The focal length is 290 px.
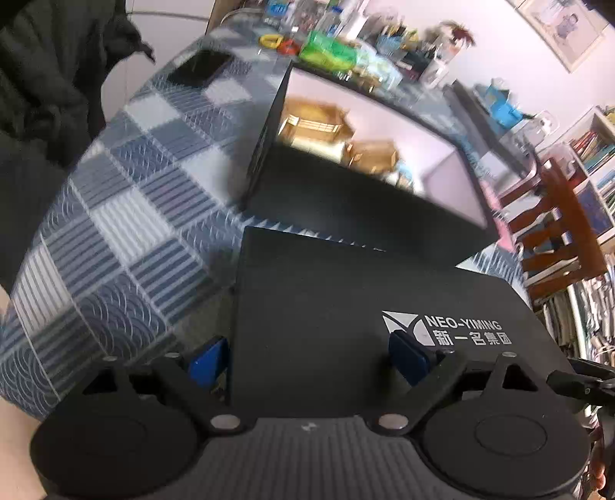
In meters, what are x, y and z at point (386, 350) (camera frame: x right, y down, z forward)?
(0.042, 0.044, 0.148)

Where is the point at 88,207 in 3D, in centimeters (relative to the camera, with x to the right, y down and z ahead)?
(-23.8, -6.7, 23.8)

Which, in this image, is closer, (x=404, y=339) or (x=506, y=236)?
(x=404, y=339)

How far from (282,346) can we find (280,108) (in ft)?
0.73

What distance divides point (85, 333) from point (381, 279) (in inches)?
10.02

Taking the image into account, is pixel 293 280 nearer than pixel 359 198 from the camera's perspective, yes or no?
Yes

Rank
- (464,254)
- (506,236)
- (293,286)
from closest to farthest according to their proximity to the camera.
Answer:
(293,286) → (464,254) → (506,236)

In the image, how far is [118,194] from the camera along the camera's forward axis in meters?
0.26

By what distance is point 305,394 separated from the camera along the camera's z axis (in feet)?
0.39

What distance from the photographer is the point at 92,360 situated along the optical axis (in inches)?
7.45

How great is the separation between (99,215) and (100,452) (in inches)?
11.22

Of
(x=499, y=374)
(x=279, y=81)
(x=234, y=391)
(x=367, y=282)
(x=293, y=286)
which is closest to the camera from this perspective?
(x=499, y=374)

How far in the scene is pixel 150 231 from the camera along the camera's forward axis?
0.26m

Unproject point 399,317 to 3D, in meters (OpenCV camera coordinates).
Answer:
(0.056, 0.029, 0.170)

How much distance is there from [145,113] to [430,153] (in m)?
0.46

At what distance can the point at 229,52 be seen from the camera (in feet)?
1.53

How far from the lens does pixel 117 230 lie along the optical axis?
0.803ft

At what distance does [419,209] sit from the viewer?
0.916ft

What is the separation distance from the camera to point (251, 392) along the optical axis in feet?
0.37

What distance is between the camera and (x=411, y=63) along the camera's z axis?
855 mm

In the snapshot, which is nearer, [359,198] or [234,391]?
[234,391]

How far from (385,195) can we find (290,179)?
0.09 m

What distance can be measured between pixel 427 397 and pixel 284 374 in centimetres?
7.1
